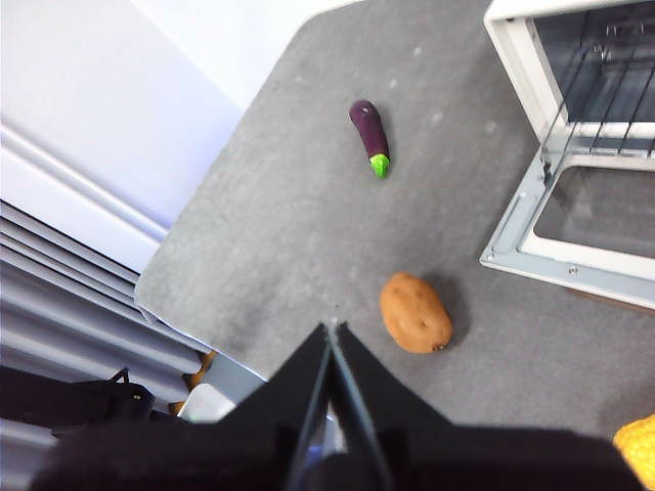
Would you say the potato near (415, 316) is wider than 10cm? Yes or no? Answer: no
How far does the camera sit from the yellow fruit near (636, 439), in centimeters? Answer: The depth is 31.6cm.
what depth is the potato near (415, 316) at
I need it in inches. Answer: Depth: 18.1in.
